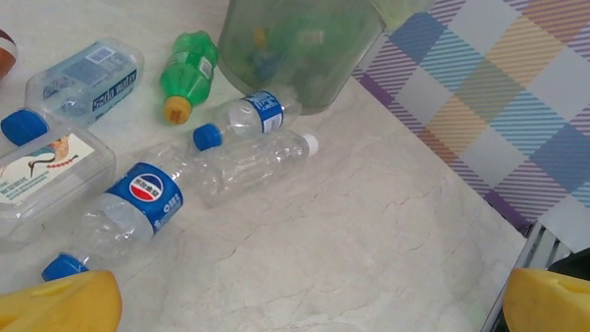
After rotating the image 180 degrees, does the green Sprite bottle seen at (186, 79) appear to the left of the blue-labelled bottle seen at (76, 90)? yes
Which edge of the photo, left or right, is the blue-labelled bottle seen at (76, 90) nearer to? left
